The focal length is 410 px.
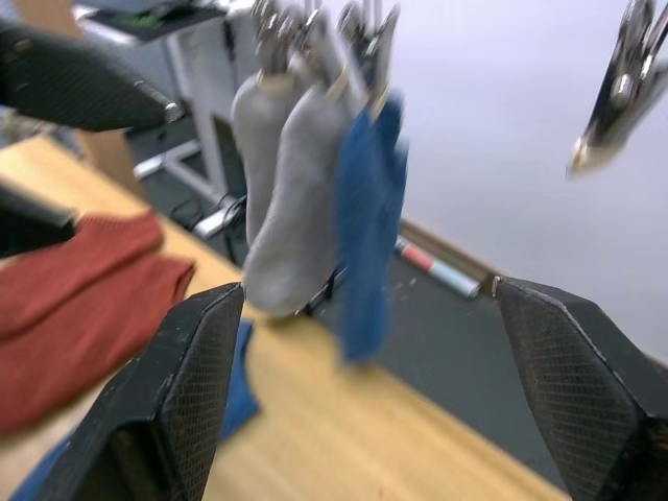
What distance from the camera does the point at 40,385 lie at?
0.969 ft

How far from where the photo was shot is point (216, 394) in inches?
3.22

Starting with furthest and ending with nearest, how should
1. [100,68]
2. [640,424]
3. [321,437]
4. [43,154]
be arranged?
[43,154], [321,437], [100,68], [640,424]

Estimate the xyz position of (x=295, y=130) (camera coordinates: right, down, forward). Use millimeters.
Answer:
(-18, -64, 213)

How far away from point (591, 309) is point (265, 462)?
26.2 cm

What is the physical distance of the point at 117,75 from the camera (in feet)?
0.432

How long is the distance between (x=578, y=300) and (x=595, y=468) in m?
0.029

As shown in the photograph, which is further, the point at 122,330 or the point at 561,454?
the point at 122,330

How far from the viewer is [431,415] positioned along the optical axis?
30.2cm

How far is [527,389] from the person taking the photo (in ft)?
0.295

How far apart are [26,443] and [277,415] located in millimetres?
176

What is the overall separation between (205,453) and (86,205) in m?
0.469

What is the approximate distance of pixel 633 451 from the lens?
0.193 feet

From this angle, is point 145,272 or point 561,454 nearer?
point 561,454

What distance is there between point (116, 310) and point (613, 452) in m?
0.355

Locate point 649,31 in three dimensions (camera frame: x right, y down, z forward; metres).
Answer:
(0.110, -0.077, 0.138)

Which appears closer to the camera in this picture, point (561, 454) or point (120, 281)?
point (561, 454)

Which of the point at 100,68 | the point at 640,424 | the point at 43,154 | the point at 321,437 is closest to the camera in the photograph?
the point at 640,424

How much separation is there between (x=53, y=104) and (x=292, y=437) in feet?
0.812

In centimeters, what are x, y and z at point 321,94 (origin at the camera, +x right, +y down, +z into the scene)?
(-0.5, -8.0, 20.6)

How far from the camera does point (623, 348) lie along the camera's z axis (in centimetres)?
6.7

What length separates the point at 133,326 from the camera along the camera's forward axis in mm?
330

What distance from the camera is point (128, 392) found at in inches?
2.40
